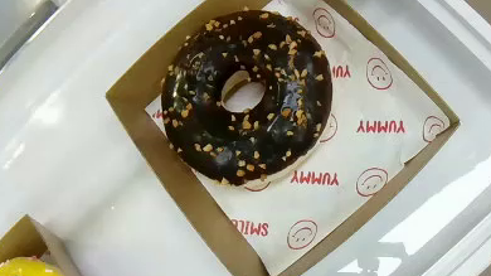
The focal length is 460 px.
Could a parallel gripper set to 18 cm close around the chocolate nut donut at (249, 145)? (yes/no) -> Yes.
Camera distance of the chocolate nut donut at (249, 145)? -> Maybe 21.6 cm.
